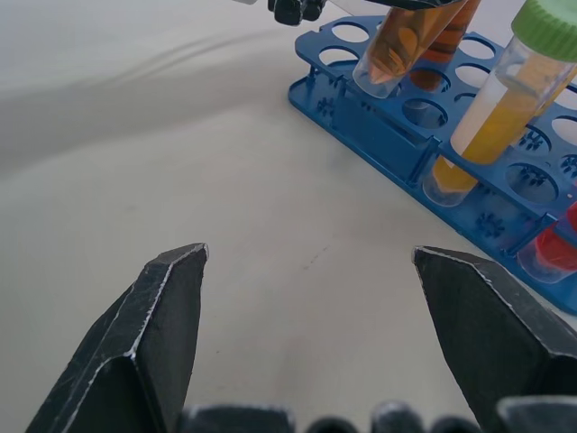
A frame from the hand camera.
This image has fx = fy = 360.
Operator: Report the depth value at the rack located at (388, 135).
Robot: approximately 24.8 cm
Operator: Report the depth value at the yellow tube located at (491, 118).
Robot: approximately 18.9 cm
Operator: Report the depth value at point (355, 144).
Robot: approximately 26.8 cm
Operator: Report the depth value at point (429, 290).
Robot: approximately 9.5 cm
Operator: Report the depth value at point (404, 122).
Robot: approximately 23.3 cm
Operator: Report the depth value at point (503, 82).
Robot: approximately 17.6 cm
